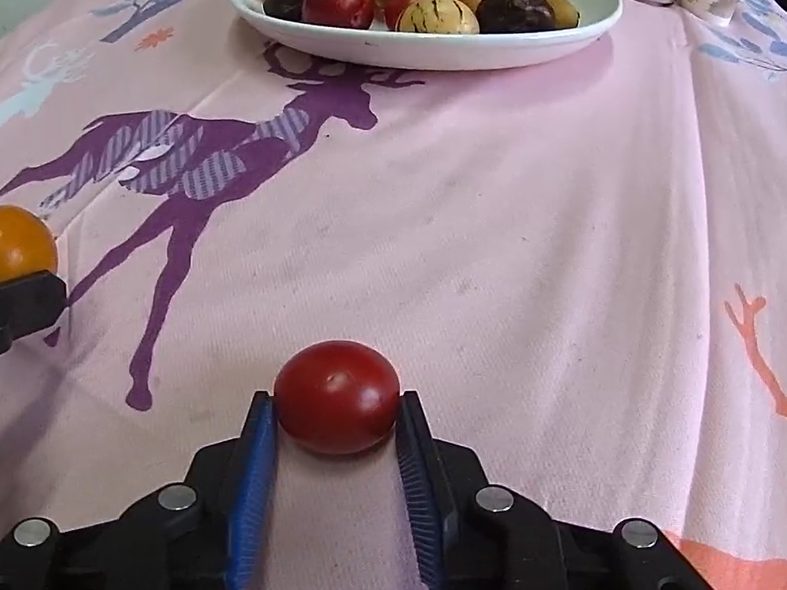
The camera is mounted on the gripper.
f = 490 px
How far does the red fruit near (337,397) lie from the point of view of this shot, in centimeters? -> Seen from the camera, the red fruit near (337,397) lies at a depth of 11.1 cm.
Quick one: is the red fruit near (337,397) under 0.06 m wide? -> yes
